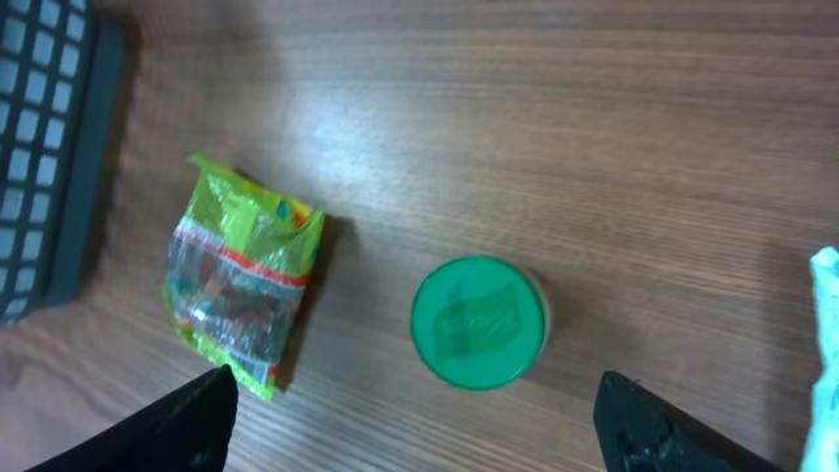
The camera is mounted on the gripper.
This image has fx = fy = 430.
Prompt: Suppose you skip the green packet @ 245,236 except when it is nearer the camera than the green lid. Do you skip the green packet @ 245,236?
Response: Yes

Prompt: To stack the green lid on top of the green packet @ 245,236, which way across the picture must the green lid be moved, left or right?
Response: Left

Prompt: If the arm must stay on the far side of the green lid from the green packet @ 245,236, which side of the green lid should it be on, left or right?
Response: Right

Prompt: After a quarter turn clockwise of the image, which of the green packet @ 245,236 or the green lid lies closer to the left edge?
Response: The green lid

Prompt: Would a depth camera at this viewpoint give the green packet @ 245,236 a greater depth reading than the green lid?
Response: Yes

